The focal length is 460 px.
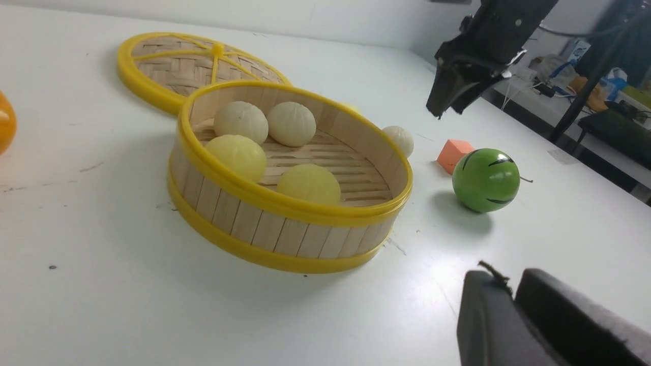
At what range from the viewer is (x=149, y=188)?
1.277ft

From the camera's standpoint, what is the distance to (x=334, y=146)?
0.51m

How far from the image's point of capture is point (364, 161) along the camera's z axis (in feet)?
1.67

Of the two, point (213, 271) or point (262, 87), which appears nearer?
point (213, 271)

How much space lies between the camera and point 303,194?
0.37 metres

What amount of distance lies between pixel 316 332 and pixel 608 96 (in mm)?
1635

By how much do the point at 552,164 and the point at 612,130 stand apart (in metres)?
0.55

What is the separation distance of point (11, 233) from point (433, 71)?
0.91 meters

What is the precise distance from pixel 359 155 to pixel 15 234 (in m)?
0.33

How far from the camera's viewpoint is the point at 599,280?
0.53m

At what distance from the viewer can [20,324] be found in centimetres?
25.9

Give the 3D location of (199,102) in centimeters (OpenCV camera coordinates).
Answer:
(-11.8, -7.9, 42.2)

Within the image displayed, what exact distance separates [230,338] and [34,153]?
0.23 metres

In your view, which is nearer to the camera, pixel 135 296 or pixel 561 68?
pixel 135 296

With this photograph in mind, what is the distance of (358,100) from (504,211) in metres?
0.28

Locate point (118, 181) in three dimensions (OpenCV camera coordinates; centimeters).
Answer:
(-17.5, -0.6, 38.3)

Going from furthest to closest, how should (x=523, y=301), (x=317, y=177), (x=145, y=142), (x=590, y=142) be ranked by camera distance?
1. (x=590, y=142)
2. (x=145, y=142)
3. (x=317, y=177)
4. (x=523, y=301)

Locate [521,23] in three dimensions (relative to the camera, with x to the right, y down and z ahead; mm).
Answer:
(182, -157, 436)

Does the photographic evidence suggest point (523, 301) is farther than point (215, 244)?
No

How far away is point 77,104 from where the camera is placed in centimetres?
45.1

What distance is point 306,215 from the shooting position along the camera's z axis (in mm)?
338

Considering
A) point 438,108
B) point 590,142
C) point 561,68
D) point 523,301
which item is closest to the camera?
point 523,301

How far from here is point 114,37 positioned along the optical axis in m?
0.61
